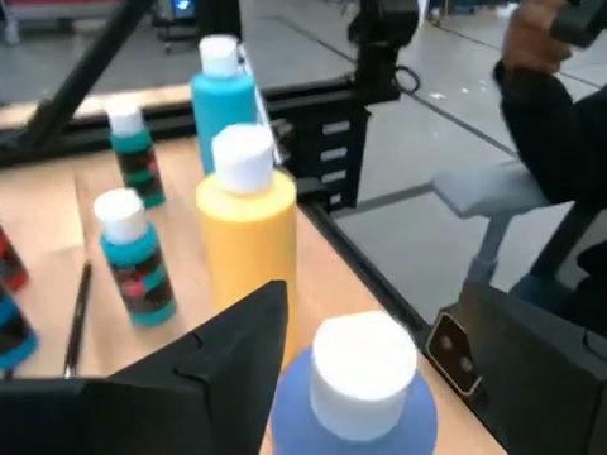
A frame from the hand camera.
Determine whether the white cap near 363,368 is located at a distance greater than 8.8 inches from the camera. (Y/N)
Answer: N
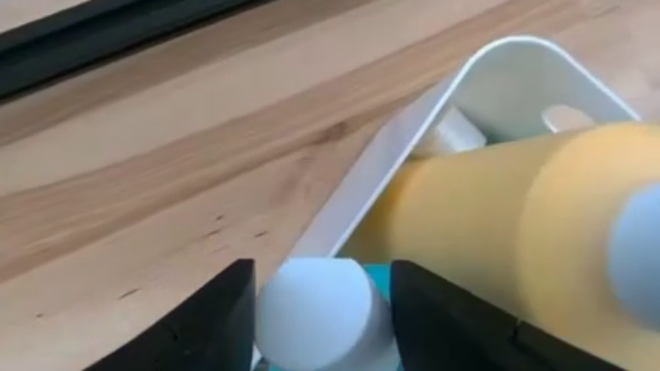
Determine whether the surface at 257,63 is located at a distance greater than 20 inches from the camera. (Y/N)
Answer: N
